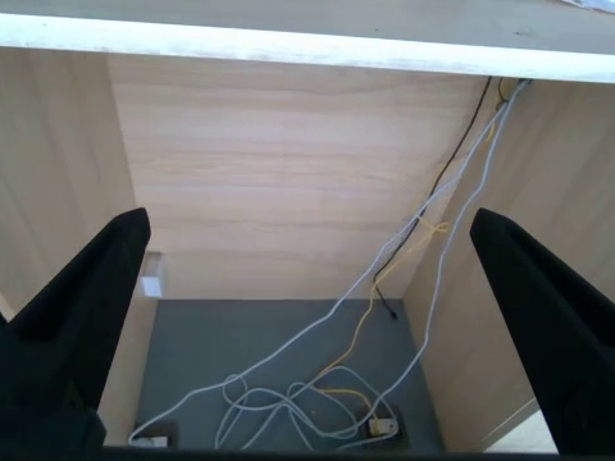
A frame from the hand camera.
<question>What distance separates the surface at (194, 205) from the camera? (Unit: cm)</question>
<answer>approx. 94.6 centimetres</answer>
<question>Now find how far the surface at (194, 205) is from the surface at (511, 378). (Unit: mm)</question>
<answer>approx. 723 millimetres</answer>
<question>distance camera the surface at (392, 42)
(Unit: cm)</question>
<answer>approx. 24.9 centimetres</answer>
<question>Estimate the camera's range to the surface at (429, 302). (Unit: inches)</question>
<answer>approx. 44.2 inches</answer>
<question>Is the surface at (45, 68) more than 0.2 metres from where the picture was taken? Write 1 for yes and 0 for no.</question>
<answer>1</answer>
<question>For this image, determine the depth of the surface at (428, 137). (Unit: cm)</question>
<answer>approx. 90.2 centimetres</answer>
